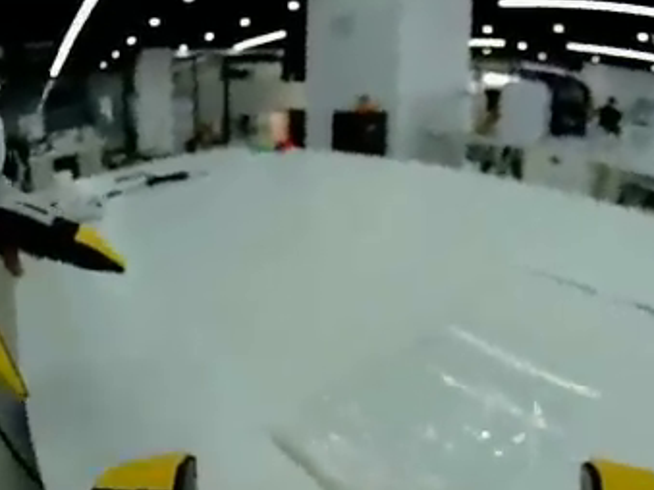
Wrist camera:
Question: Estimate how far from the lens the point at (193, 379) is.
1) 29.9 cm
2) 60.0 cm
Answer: 1

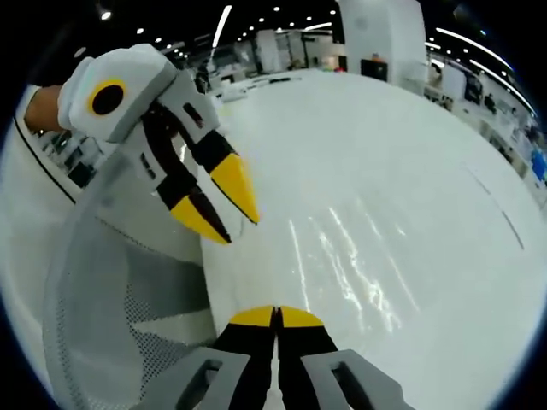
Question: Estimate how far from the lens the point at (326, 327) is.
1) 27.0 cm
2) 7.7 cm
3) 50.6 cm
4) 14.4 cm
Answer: 4

